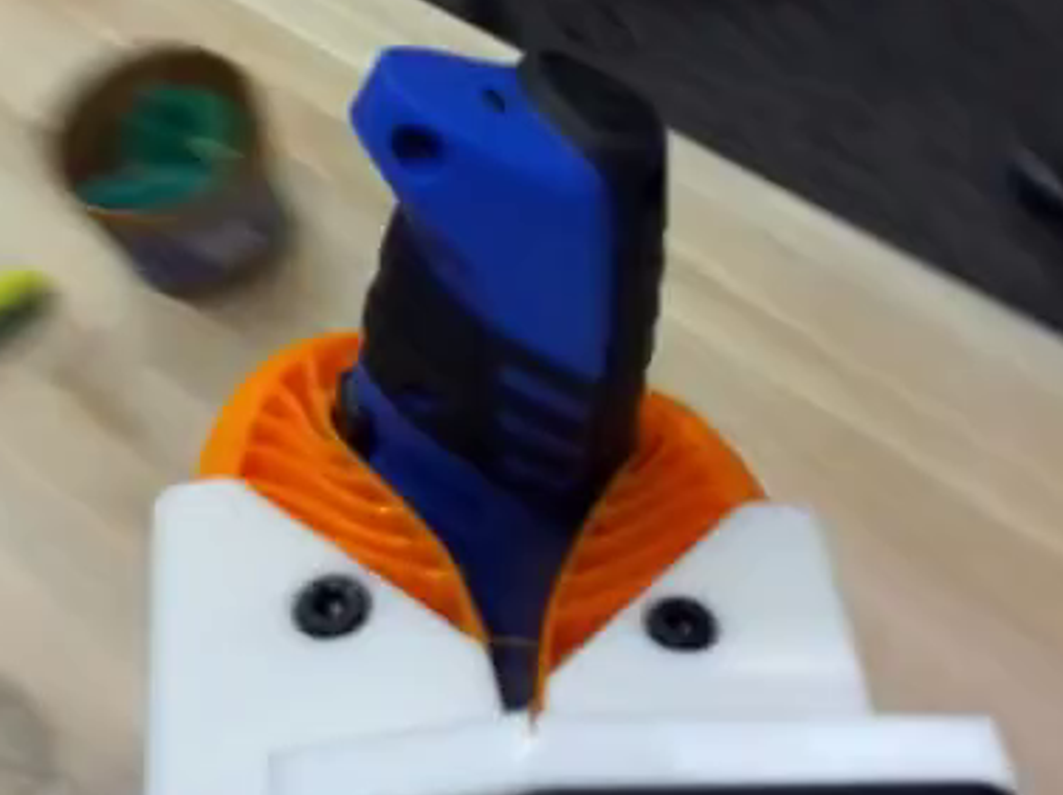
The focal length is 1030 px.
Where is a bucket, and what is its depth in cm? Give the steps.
Pixel: (195, 241)
Endpoints: (119, 63), (228, 280)
Span in the image = √((228 - 119)² + (280 - 63)²) = 243 px
Physical span ≈ 15.6 cm
Distance from the camera = focal length · physical span / span in the image = 1030 · 15.6 / 243 = 66.1 cm
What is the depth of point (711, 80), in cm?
189.4
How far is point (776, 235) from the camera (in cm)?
70.0
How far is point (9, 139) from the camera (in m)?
0.759
